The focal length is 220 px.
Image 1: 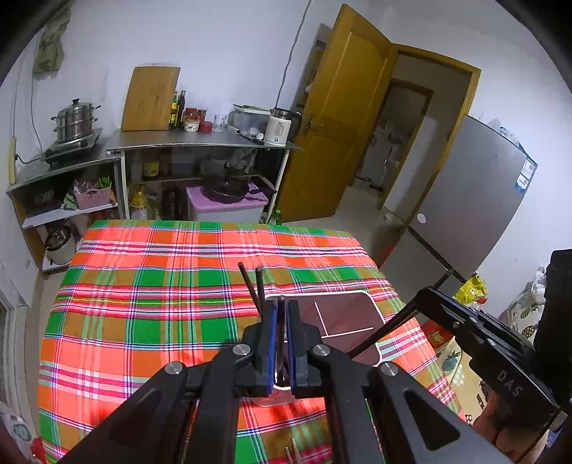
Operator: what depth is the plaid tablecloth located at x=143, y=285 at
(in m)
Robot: roughly 0.32 m
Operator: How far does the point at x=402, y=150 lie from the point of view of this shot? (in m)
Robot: roughly 3.26 m
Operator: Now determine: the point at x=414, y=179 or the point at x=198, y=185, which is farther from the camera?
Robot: the point at x=414, y=179
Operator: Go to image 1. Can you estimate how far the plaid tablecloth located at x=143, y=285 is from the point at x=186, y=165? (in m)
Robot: roughly 1.27 m
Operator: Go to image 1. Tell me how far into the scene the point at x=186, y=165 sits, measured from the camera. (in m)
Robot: roughly 1.33 m
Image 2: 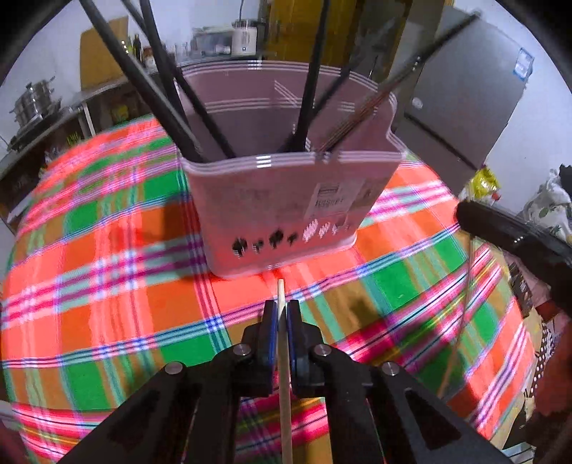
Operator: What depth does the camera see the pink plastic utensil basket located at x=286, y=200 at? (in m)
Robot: roughly 0.13 m
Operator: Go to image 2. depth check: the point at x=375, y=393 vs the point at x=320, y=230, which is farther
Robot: the point at x=320, y=230
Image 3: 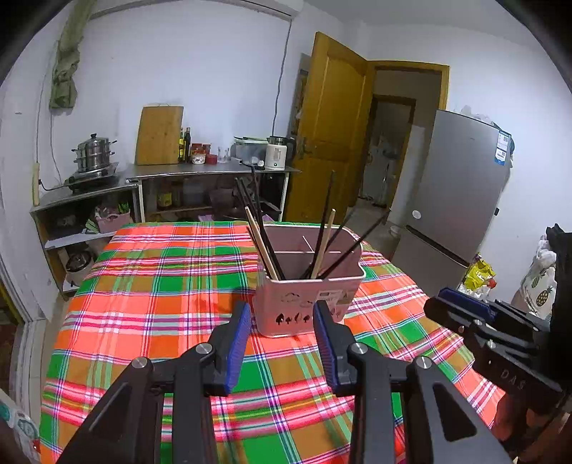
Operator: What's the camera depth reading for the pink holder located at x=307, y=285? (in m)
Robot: roughly 0.28 m
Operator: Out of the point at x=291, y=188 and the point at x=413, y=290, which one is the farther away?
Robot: the point at x=291, y=188
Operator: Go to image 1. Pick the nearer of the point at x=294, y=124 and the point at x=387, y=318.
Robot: the point at x=387, y=318
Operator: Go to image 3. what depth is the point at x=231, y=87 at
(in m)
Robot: roughly 1.35 m
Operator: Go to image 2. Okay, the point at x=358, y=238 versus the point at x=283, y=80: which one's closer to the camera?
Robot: the point at x=283, y=80
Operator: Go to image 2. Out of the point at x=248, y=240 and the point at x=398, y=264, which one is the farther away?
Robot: the point at x=398, y=264
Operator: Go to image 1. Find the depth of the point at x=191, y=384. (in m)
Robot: roughly 0.06 m
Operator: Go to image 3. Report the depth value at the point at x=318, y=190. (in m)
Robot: roughly 1.91 m
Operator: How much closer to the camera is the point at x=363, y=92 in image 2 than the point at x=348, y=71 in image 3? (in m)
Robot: 1.25 m
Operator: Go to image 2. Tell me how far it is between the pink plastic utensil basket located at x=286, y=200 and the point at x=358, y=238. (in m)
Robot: roughly 0.12 m
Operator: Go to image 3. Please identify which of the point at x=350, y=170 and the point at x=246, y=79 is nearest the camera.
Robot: the point at x=246, y=79
